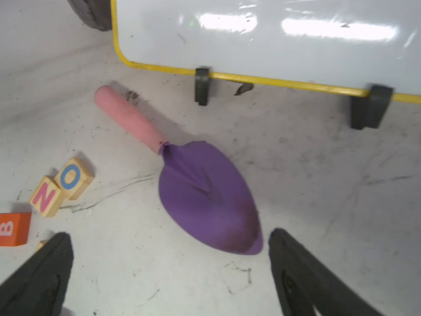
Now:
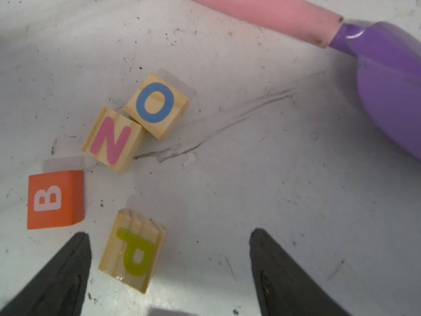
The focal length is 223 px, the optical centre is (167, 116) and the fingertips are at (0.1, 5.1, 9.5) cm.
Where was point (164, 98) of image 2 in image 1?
[75, 175]
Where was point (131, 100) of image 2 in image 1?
[59, 173]
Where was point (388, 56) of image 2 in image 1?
[180, 168]
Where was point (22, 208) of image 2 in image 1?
out of view
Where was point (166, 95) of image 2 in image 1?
[76, 173]
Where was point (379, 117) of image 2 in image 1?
[167, 206]
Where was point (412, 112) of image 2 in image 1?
[187, 203]
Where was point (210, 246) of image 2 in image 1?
[89, 270]
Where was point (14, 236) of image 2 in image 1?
out of view
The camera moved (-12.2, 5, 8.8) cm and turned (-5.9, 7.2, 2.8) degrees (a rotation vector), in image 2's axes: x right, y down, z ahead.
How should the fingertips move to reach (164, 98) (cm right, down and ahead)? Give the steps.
Same point in image 1: (75, 175)
Lens distortion: small
Corrected for the turn = (75, 175) rotated by (5.9, -7.2, -2.8) degrees = (46, 159)
Shift in x = 46 − 164 = -118 px
Pixels from centre = 46 − 167 = -121 px
Depth = (focal length × move right − pixels from centre × move ahead) ÷ shift = (223 × (-12.2) − (-121) × 8.8) ÷ (-118) = (-2720.6 − (-1064.8)) ÷ (-118) = -1655.8 ÷ (-118) = 14.0 cm
Right of the camera = (x − centre x) × depth ÷ focal length = (164 − 167) × 14.0 ÷ 223 = -0.2 cm
Down from the camera = (y − centre y) × depth ÷ focal length = (98 − 116) × 14.0 ÷ 223 = -1.1 cm
From the fingertips = (right, down, depth) − fingertips = (-0.2, -1.1, 14.0) − (0.1, 5.1, 9.5) = (-0.3, -6.2, 4.5) cm
If I closed now, would that point be between the fingertips? no
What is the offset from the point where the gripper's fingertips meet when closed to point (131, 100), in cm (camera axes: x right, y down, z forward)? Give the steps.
Same point in image 1: (59, 173)
Lens distortion: small
Corrected for the turn = (59, 173) rotated by (5.9, -7.2, -2.8) degrees = (28, 158)
Shift in x = 28 − 131 = -103 px
Pixels from centre = 28 − 167 = -139 px
Depth = (focal length × move right − pixels from centre × move ahead) ÷ shift = (223 × (-12.2) − (-139) × 8.8) ÷ (-103) = (-2720.6 − (-1223.2)) ÷ (-103) = -1497.4 ÷ (-103) = 14.5 cm
Right of the camera = (x − centre x) × depth ÷ focal length = (131 − 167) × 14.5 ÷ 223 = -2.3 cm
Down from the camera = (y − centre y) × depth ÷ focal length = (100 − 116) × 14.5 ÷ 223 = -1.0 cm
From the fingertips = (right, down, depth) − fingertips = (-2.3, -1.0, 14.5) − (0.1, 5.1, 9.5) = (-2.4, -6.1, 5.0) cm
If I closed now, would that point be between the fingertips? no
